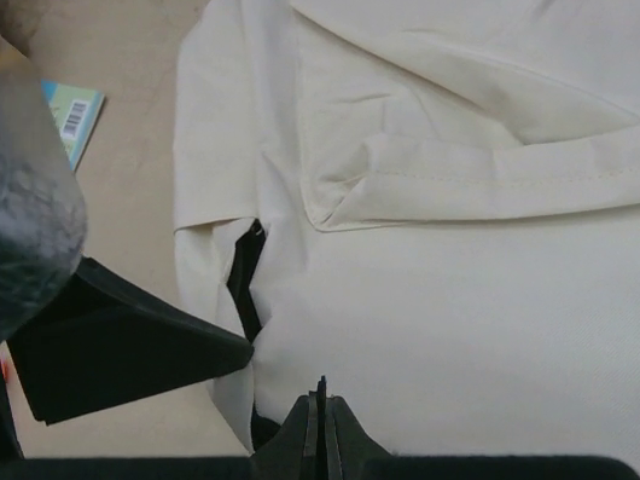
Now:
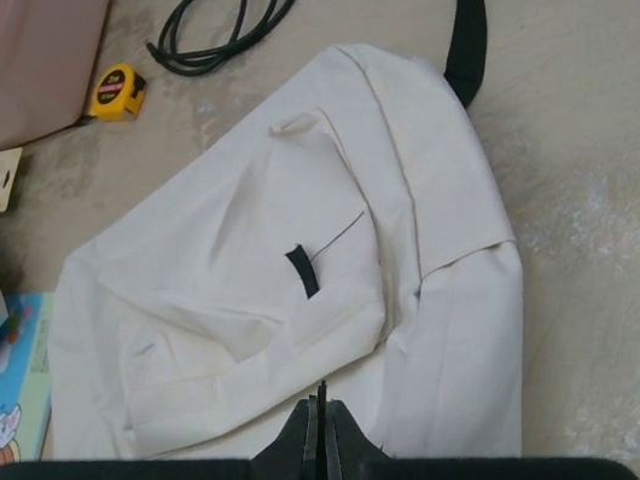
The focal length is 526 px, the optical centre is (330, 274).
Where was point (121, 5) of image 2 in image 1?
out of view
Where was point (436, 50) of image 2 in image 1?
out of view
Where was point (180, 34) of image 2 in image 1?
out of view
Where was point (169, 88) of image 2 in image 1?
out of view
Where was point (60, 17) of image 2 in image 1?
out of view
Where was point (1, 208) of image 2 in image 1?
out of view
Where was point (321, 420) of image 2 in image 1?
on the gripper
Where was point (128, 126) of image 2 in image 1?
out of view
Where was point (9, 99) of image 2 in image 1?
out of view
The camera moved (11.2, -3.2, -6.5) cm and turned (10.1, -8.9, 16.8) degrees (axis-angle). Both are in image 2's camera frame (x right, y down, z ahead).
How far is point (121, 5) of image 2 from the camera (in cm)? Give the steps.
In image 1: out of view, so can't triangulate
Depth: about 60.4 cm
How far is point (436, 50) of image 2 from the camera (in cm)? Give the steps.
In image 1: out of view, so can't triangulate
Depth: about 37.4 cm
